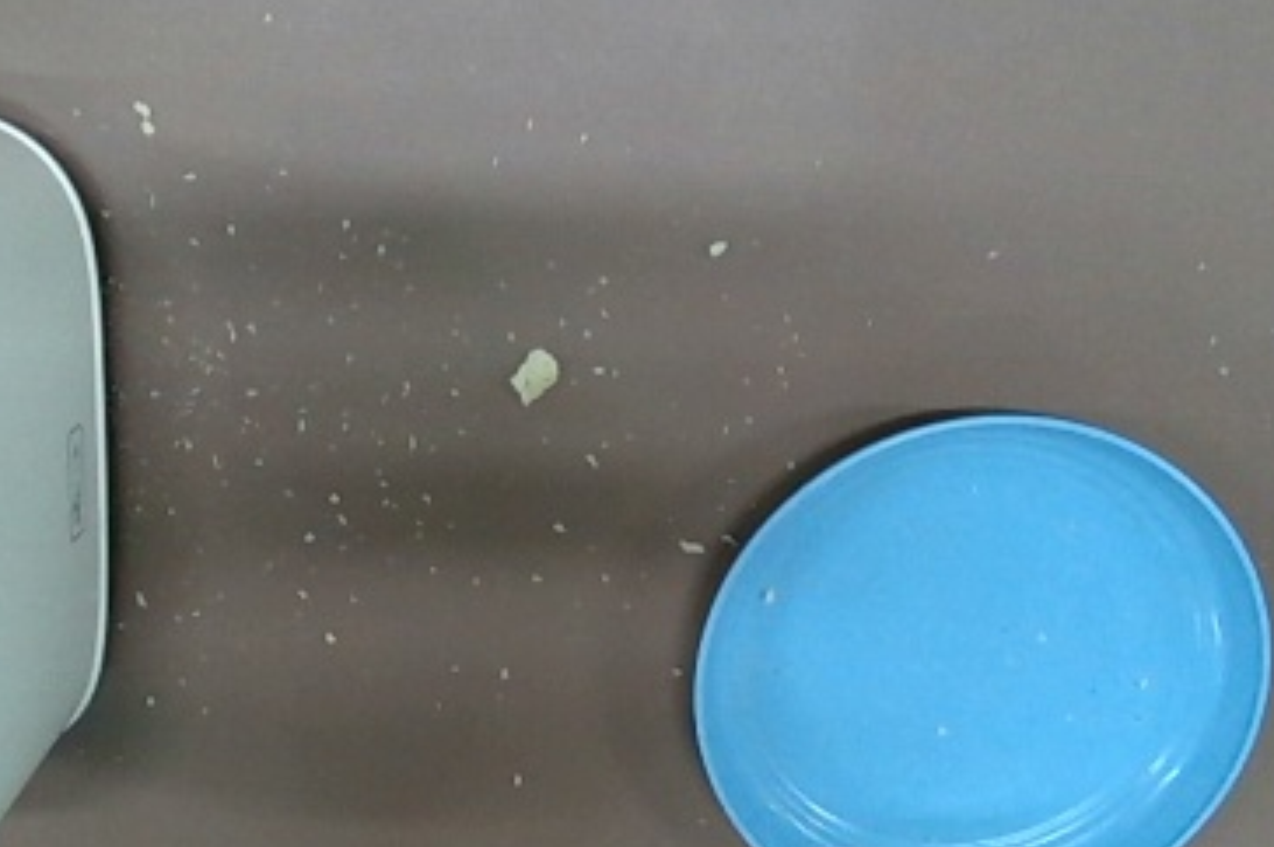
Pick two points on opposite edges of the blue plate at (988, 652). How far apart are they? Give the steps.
Actual span ≈ 19.6 cm
Edges: (698, 673), (1268, 673)
Span in pixels = 1268 - 698 = 570 px
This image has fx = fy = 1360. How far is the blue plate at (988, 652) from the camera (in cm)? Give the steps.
Distance from the camera = focal length · actual span / span in pixels = 1360 · 19.6 / 570 = 46.8 cm
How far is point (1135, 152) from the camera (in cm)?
44.2
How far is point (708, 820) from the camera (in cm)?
51.0
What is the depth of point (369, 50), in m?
0.440
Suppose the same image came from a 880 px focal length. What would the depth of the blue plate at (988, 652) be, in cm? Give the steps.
Distance from the camera = focal length · actual span / span in pixels = 880 · 19.6 / 570 = 30.3 cm
